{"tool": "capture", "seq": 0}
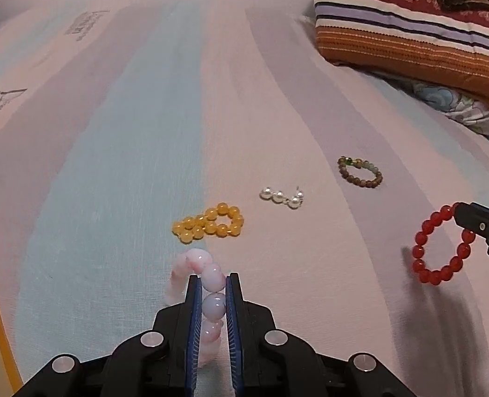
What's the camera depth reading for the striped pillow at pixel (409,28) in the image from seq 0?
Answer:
Approx. 0.605 meters
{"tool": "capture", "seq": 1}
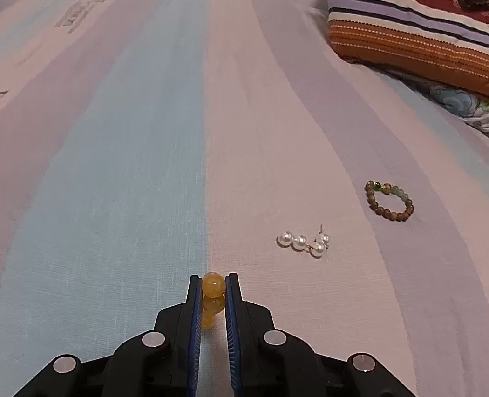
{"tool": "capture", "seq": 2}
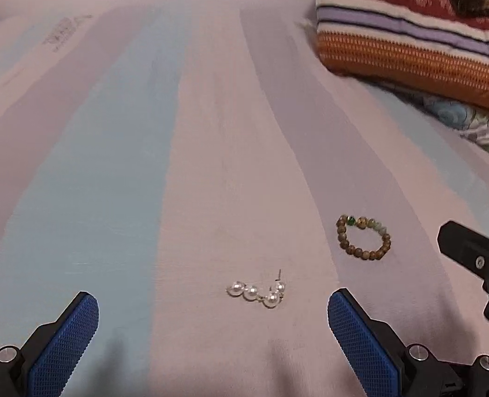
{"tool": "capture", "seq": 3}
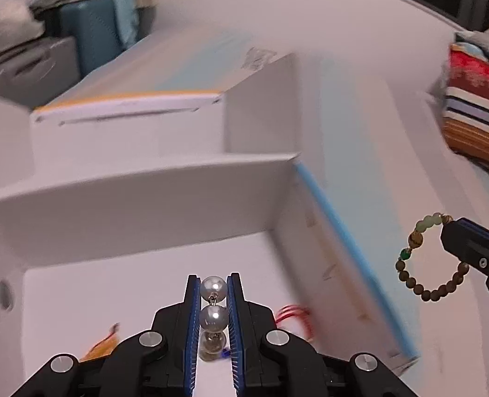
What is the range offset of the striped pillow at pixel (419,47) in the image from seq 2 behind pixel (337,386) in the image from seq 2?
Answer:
Approx. 0.376 meters
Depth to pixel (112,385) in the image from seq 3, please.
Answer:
Approx. 0.050 meters
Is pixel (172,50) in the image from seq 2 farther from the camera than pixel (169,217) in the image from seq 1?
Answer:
Yes
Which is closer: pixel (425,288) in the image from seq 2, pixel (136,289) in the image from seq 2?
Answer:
Pixel (136,289) in the image from seq 2
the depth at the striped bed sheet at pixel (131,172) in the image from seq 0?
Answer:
Approx. 0.265 meters
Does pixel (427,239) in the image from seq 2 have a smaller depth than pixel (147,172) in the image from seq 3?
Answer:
No
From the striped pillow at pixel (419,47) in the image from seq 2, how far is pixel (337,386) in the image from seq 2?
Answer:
Approx. 0.733 meters
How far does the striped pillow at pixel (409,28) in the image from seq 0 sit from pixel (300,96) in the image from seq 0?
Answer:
Approx. 0.497 meters
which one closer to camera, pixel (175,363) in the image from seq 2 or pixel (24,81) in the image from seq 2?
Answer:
Pixel (175,363) in the image from seq 2
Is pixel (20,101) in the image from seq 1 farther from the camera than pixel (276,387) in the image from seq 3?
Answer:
Yes
